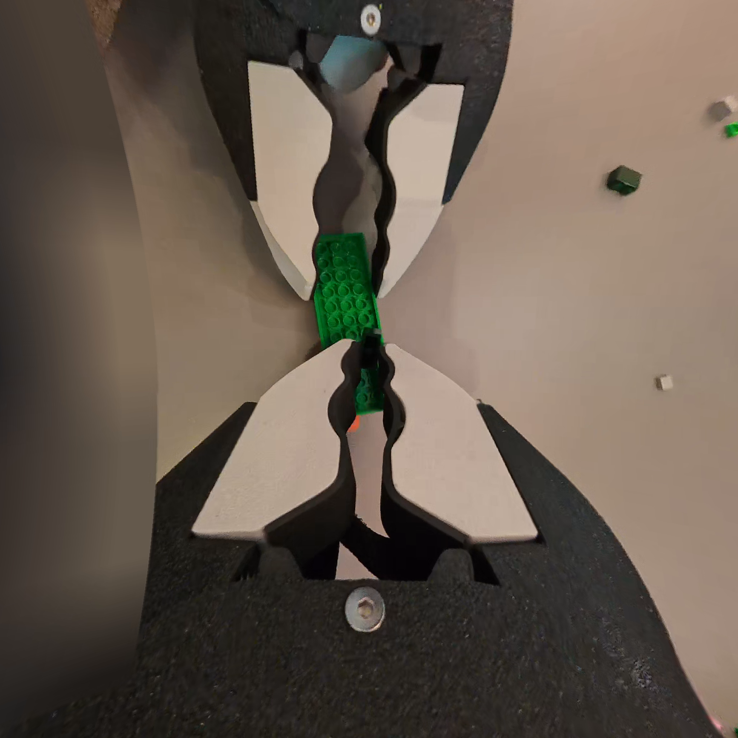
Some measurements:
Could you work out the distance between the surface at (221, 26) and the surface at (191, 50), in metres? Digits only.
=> 0.120
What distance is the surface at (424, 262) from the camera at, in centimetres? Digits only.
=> 19.9
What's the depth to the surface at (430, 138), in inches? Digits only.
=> 5.0
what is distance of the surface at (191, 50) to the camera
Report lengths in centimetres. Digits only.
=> 18.0
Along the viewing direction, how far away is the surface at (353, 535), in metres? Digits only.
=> 0.187
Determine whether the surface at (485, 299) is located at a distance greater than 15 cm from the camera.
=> Yes.
